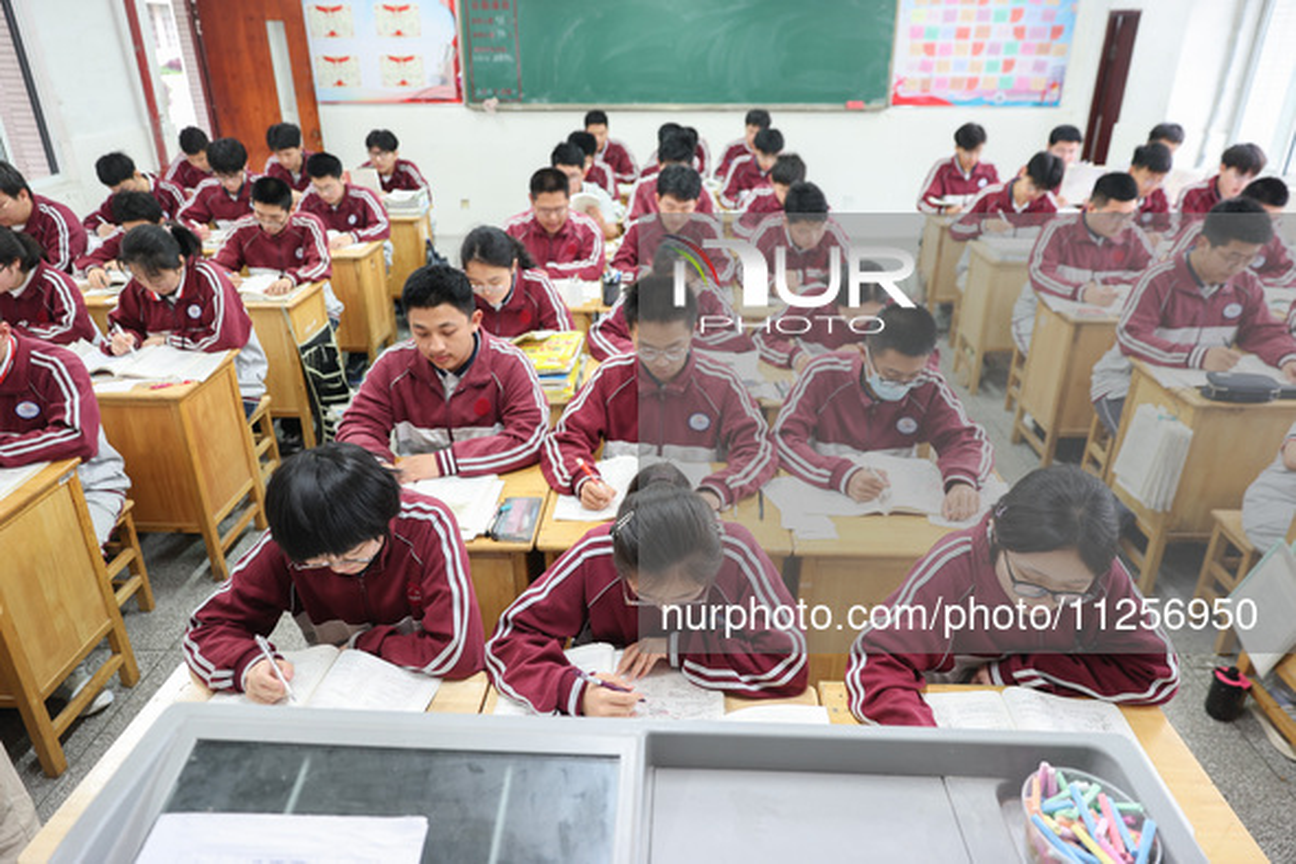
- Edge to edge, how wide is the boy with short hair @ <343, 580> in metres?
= 0.47
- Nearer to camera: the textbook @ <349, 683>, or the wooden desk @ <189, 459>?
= textbook
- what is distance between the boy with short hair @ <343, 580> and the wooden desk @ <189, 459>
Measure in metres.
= 1.22
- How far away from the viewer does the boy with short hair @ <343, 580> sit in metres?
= 1.68
